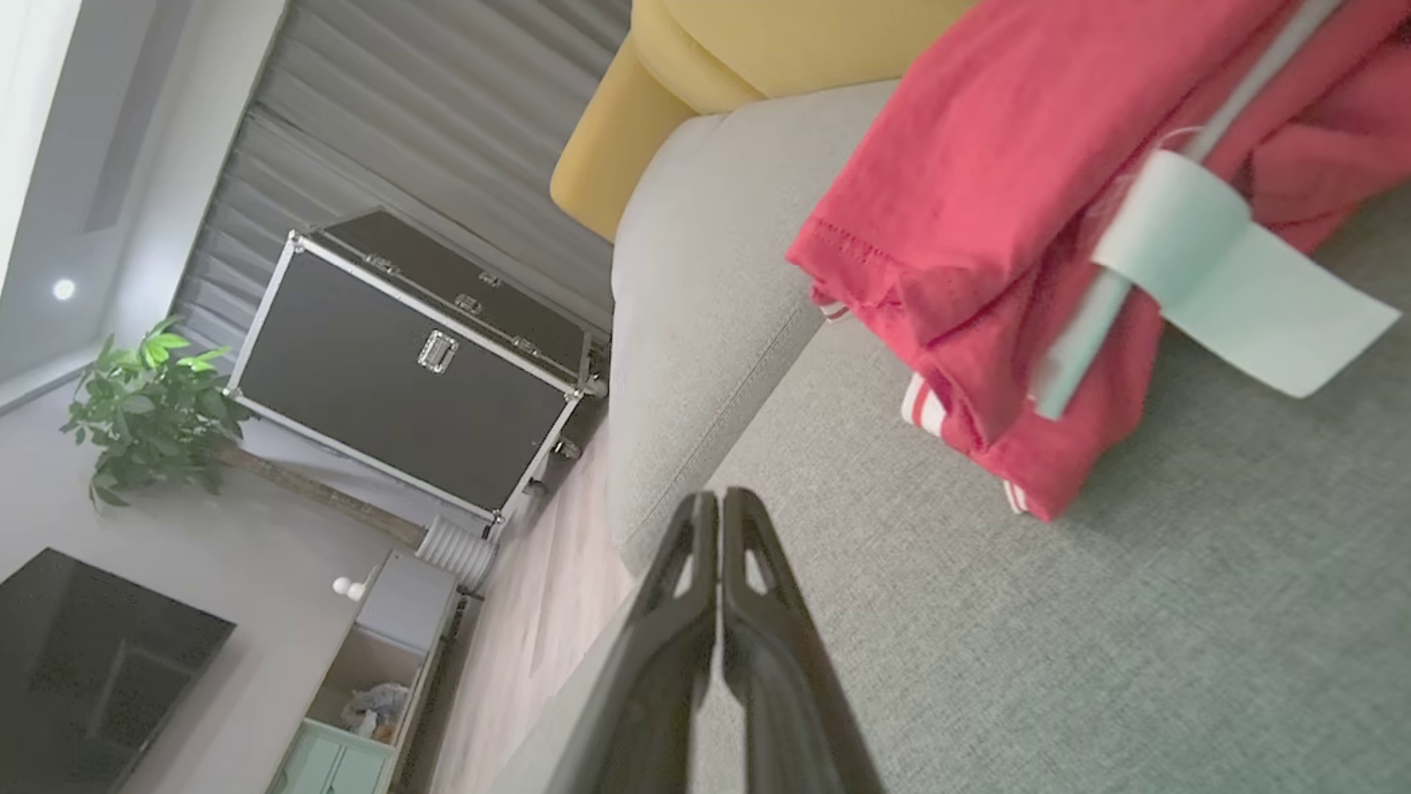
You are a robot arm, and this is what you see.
**Seen from the camera, does the leafy green plant at (154,413) have to move closer or farther to get over to the red garment at (1098,57)?**
Closer

**I'm trying to figure out the layout here. Is the red garment at (1098,57) on the left or the right of the leafy green plant at (154,413) in the photo?**
Right

**To get to the leafy green plant at (154,413), must the white tag at (1247,295) move right or left in the picture?**
Left

**Check this for me: is the white tag at (1247,295) narrower than 0.06m?**
Yes

**The leafy green plant at (154,413) is where the white tag at (1247,295) needs to go. Does it have to move closer to the camera or farther from the camera?**
Farther

**If the robot picked up the red garment at (1098,57) and carried it over to the white tag at (1247,295), would it move up or down in the image?**
Down

